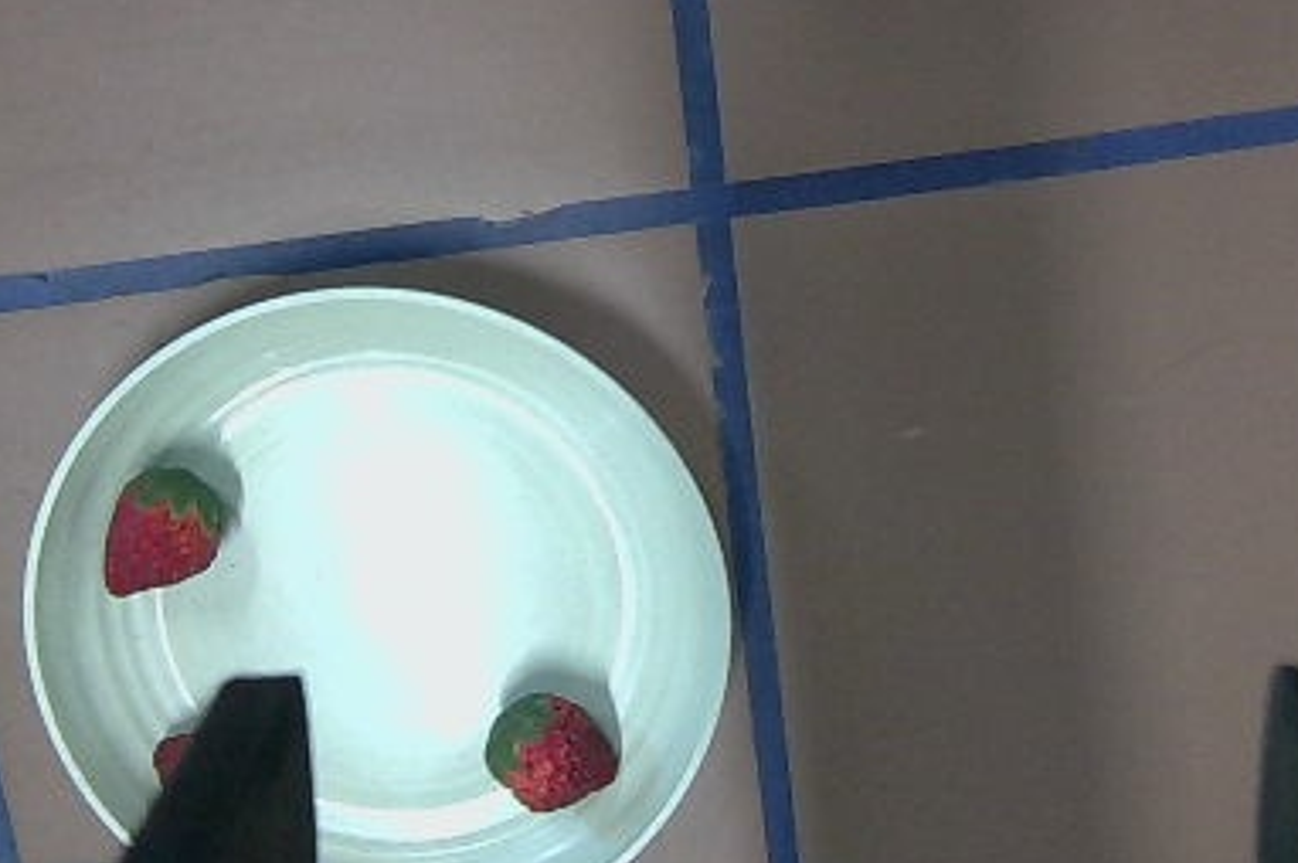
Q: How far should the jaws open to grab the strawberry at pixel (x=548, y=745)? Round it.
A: 3 centimeters
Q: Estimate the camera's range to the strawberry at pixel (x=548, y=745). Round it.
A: 45 centimeters
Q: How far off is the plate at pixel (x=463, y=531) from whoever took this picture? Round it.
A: 45 centimeters
